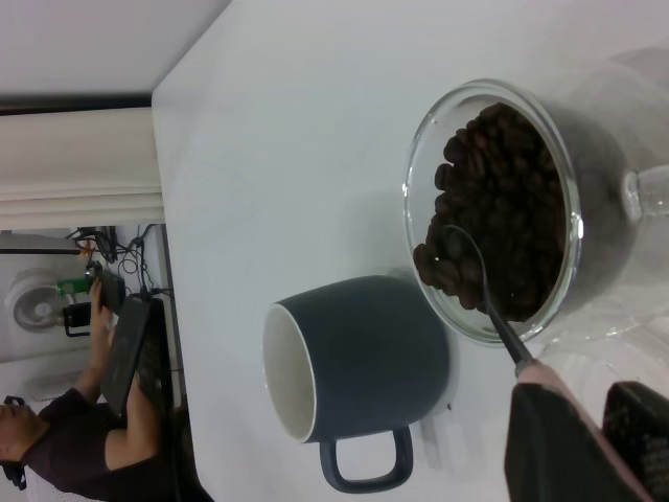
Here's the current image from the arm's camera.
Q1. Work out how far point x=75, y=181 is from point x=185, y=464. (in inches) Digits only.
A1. 43.2

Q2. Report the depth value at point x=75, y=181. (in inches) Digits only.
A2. 35.4

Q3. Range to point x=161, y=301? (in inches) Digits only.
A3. 54.0

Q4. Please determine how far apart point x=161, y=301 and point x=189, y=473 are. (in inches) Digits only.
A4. 25.4

